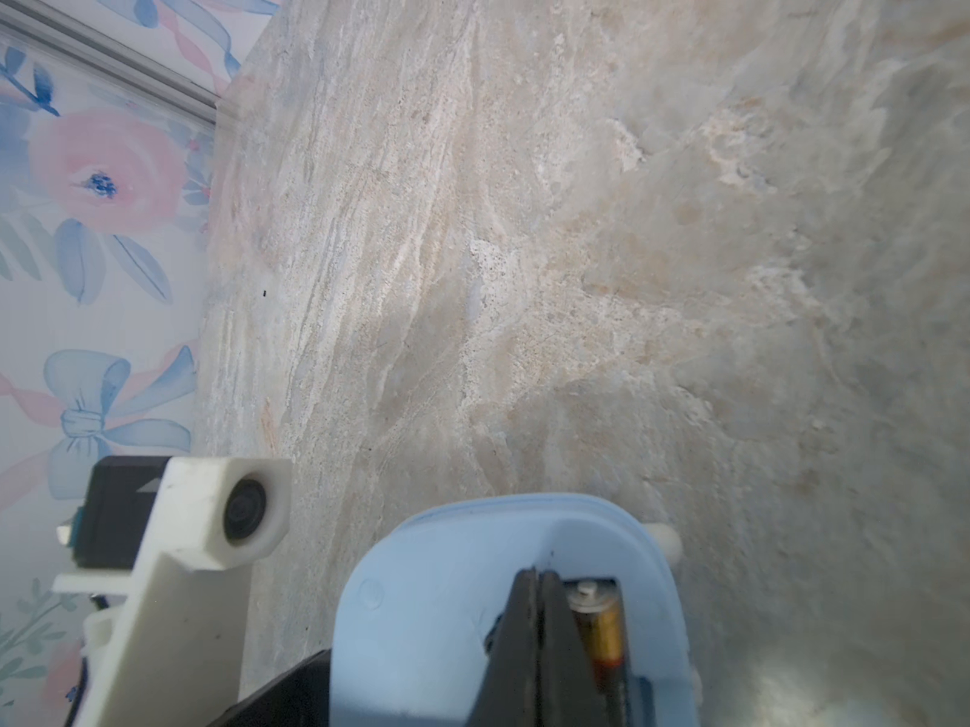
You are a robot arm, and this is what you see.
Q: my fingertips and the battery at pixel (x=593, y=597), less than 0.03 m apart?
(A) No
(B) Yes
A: B
